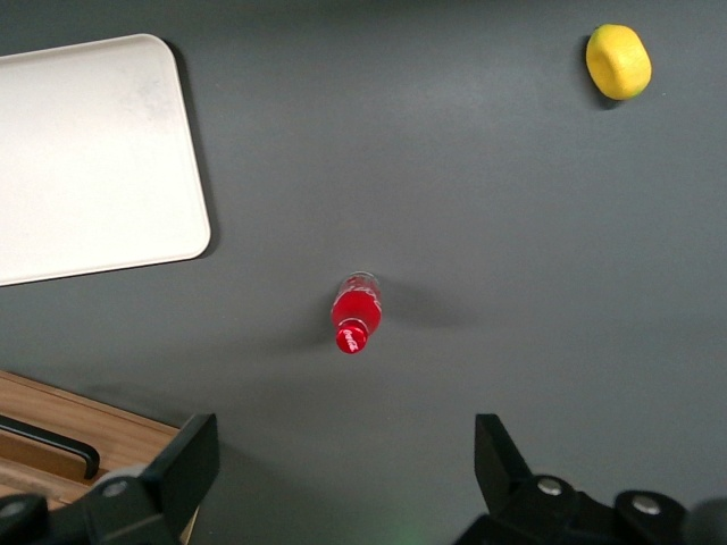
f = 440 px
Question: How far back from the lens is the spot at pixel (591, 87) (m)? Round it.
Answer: 0.53 m

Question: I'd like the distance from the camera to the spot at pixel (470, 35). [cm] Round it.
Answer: 52 cm

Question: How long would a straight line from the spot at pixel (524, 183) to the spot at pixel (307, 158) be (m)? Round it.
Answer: 0.28 m

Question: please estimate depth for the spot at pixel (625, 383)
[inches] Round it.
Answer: 24 in

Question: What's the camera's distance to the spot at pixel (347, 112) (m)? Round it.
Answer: 0.54 m

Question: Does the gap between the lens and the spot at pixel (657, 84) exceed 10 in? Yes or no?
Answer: yes

